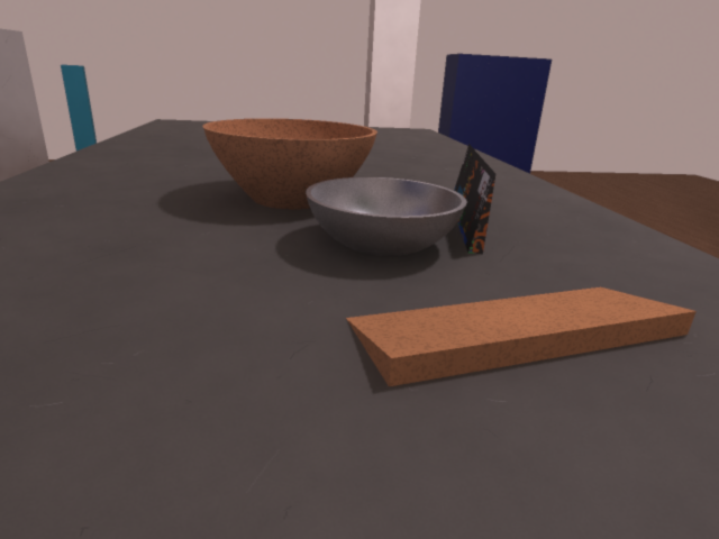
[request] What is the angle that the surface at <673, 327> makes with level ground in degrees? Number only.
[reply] 90
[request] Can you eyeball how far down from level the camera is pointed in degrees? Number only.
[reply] 23
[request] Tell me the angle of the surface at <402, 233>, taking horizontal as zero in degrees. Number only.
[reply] 66
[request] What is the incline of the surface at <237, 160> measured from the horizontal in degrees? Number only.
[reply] 63
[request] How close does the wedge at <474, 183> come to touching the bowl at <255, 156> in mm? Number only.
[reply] 76
